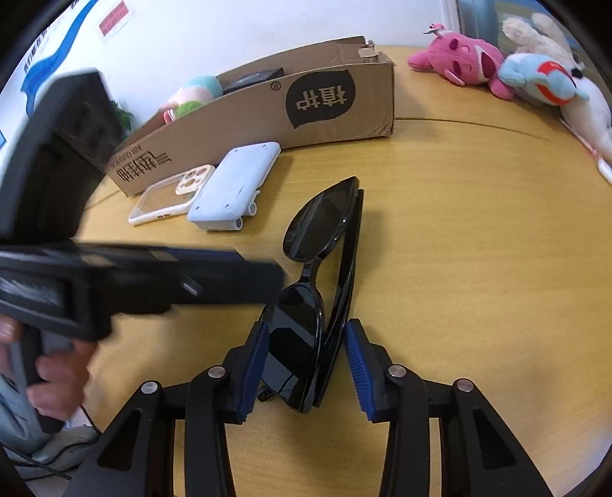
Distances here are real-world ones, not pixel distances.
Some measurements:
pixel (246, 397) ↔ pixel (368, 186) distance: 0.178 metres
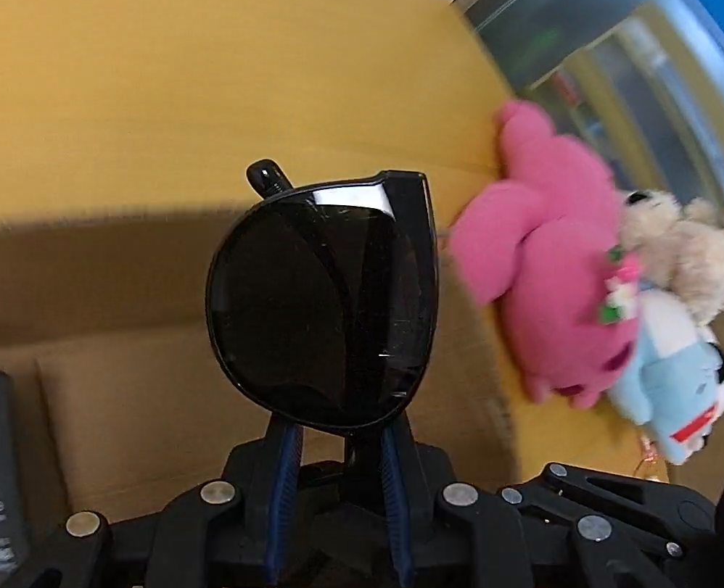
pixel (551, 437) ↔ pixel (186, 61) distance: 0.421 metres
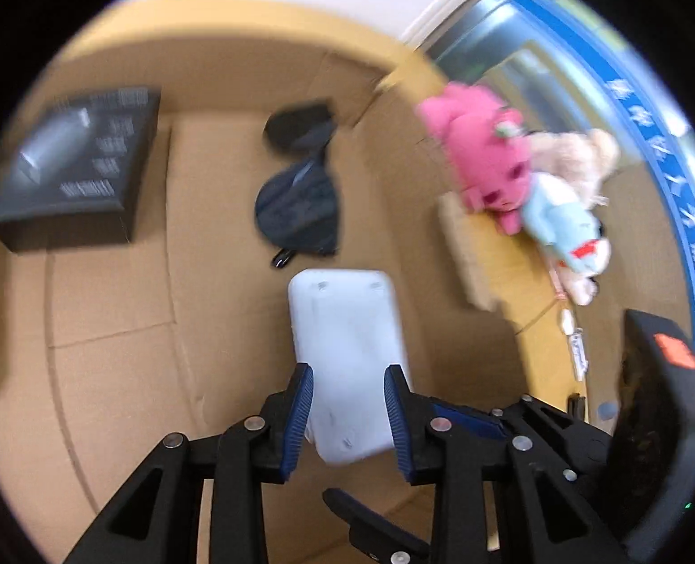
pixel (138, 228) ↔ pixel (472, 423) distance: 0.225 metres
